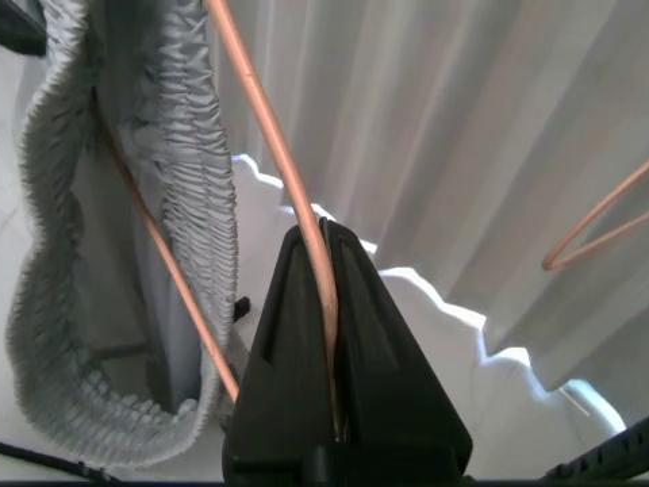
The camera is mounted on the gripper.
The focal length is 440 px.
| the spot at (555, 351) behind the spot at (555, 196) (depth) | 17.2 cm. |
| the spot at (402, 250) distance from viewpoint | 144.2 cm. |
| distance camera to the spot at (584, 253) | 107.5 cm. |
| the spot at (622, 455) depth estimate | 49.7 cm. |
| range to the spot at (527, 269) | 119.4 cm. |
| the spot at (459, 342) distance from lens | 135.7 cm. |
